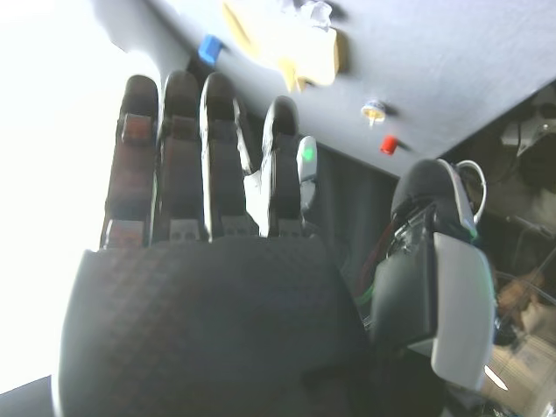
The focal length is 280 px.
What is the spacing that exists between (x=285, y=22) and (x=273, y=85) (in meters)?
0.286

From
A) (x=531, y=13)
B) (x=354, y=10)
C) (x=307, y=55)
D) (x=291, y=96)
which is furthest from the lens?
(x=291, y=96)

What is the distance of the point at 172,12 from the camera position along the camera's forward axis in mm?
568

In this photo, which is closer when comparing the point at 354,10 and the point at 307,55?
the point at 354,10

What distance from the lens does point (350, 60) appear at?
1.339 ft

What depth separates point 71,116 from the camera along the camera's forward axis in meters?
0.561

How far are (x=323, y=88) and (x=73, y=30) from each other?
476 mm

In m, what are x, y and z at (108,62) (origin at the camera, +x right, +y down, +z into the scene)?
(-0.358, -0.308, 0.585)

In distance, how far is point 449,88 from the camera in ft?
1.179

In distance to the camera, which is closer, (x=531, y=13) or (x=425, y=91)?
(x=531, y=13)

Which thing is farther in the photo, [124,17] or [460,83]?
[124,17]

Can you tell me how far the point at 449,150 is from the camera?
0.536 metres

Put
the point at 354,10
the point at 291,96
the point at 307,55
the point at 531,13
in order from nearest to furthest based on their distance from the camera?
the point at 531,13 < the point at 354,10 < the point at 307,55 < the point at 291,96

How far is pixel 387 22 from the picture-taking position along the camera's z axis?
303mm

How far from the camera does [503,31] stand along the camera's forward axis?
245mm

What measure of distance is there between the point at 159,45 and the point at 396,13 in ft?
1.951

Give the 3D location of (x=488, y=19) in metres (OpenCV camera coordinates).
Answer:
(0.188, -0.169, 0.242)

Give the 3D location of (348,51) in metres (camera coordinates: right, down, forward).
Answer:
(0.098, -0.216, 0.388)

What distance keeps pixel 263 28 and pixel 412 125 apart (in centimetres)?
30.8

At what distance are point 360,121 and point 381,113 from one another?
0.400 ft

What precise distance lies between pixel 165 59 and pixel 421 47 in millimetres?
620

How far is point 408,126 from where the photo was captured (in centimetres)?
52.8

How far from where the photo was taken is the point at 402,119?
1.687 feet
